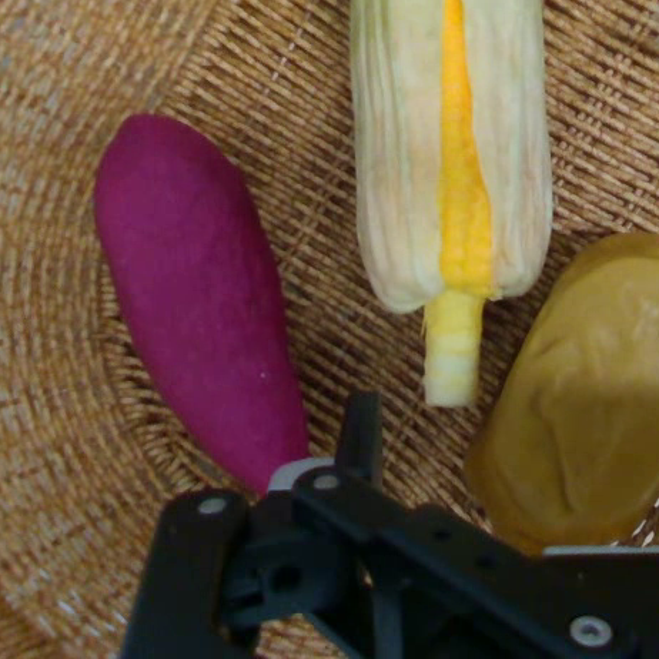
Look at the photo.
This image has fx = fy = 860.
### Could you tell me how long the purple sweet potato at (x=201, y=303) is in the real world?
approximately 4.4 inches

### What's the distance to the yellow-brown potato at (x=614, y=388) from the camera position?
approximately 8.3 inches

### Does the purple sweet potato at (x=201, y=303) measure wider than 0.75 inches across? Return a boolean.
true

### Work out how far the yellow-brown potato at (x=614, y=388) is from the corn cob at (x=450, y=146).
approximately 2.9 inches

